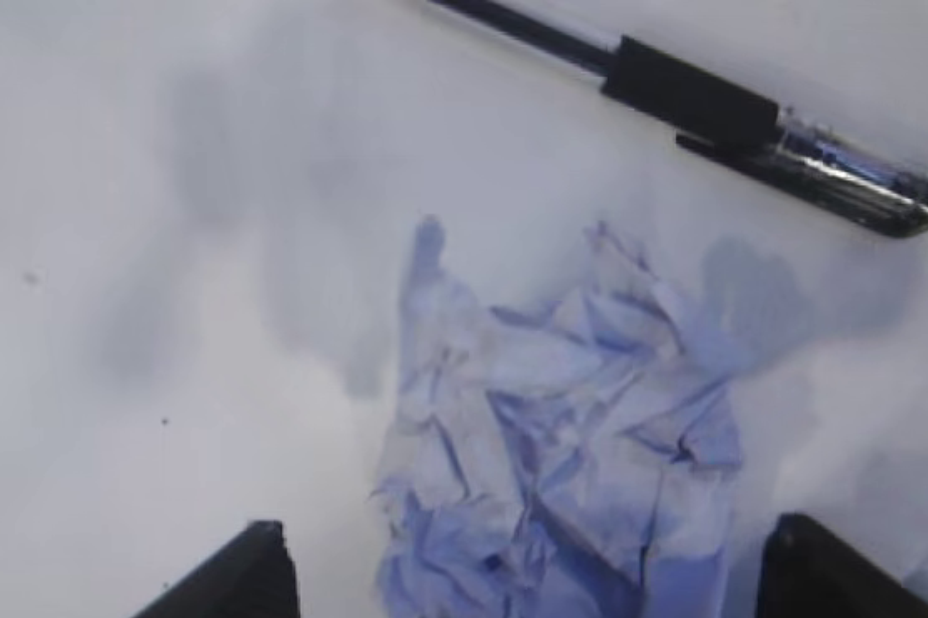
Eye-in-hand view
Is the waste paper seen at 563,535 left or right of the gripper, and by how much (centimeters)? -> 0.6 centimetres right
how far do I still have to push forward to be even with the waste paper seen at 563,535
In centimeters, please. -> 0.8 centimetres
